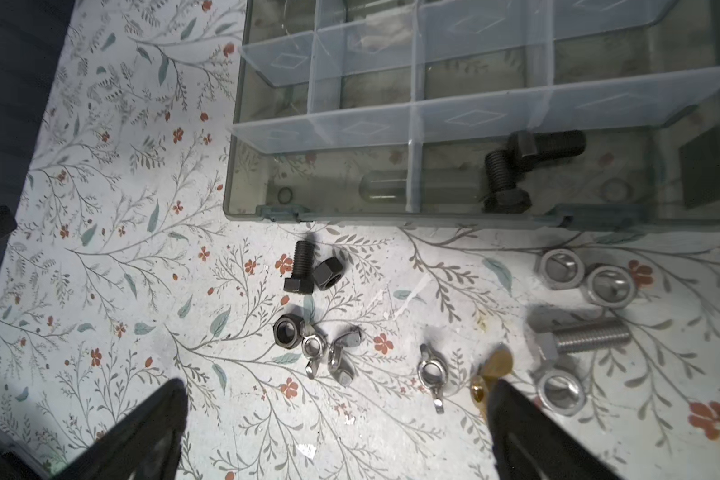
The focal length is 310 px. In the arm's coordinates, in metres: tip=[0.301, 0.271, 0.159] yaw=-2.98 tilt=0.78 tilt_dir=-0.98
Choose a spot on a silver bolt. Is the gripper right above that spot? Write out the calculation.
Silver bolt: pixel (582, 338)
Spot straight below the gripper: (409, 338)
Error right in the picture ≈ 0.103 m
Error up in the picture ≈ 0.005 m
Picture right, in the arm's axes = (cos(yaw), sin(yaw)) = (cos(-2.98), sin(-2.98)) = (-0.987, -0.161)
Picture up, in the arm's axes = (-sin(yaw), cos(yaw)) = (0.161, -0.987)
Move = error right × picture right + error up × picture up = 0.103 × (-0.987, -0.161) + 0.005 × (0.161, -0.987) = (-0.101, -0.022) m
Target = tip + move = (0.301, 0.271) + (-0.101, -0.022) = (0.200, 0.249) m
Length of the move = √((-0.101)² + (-0.022)²) = 0.103 m
Lined up (within 0.02 m)? 0.103 ≥ 0.02, so no
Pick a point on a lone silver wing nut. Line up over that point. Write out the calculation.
Lone silver wing nut: pixel (431, 376)
Spot straight below the gripper: (409, 338)
Error right in the picture ≈ 0.014 m
Error up in the picture ≈ -0.024 m
Picture right, in the arm's axes = (cos(yaw), sin(yaw)) = (cos(-2.98), sin(-2.98)) = (-0.987, -0.161)
Picture up, in the arm's axes = (-sin(yaw), cos(yaw)) = (0.161, -0.987)
Move = error right × picture right + error up × picture up = 0.014 × (-0.987, -0.161) + (-0.024) × (0.161, -0.987) = (-0.018, 0.021) m
Target = tip + move = (0.301, 0.271) + (-0.018, 0.021) = (0.283, 0.292) m
Length of the move = √((-0.018)² + 0.021²) = 0.028 m
Already lined up (within 0.02 m)? 0.028 ≥ 0.02, so no
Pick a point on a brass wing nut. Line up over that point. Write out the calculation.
Brass wing nut: pixel (490, 370)
Spot straight below the gripper: (409, 338)
Error right in the picture ≈ 0.052 m
Error up in the picture ≈ -0.016 m
Picture right, in the arm's axes = (cos(yaw), sin(yaw)) = (cos(-2.98), sin(-2.98)) = (-0.987, -0.161)
Picture up, in the arm's axes = (-sin(yaw), cos(yaw)) = (0.161, -0.987)
Move = error right × picture right + error up × picture up = 0.052 × (-0.987, -0.161) + (-0.016) × (0.161, -0.987) = (-0.054, 0.007) m
Target = tip + move = (0.301, 0.271) + (-0.054, 0.007) = (0.247, 0.278) m
Length of the move = √((-0.054)² + 0.007²) = 0.054 m
Already lined up (within 0.02 m)? 0.054 ≥ 0.02, so no
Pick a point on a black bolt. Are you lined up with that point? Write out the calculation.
Black bolt: pixel (300, 268)
Spot straight below the gripper: (409, 338)
Error right in the picture ≈ -0.081 m
Error up in the picture ≈ 0.050 m
Picture right, in the arm's axes = (cos(yaw), sin(yaw)) = (cos(-2.98), sin(-2.98)) = (-0.987, -0.161)
Picture up, in the arm's axes = (-sin(yaw), cos(yaw)) = (0.161, -0.987)
Move = error right × picture right + error up × picture up = -0.081 × (-0.987, -0.161) + 0.050 × (0.161, -0.987) = (0.088, -0.036) m
Target = tip + move = (0.301, 0.271) + (0.088, -0.036) = (0.389, 0.235) m
Length of the move = √(0.088² + (-0.036)²) = 0.095 m
Lined up (within 0.02 m)? 0.095 ≥ 0.02, so no
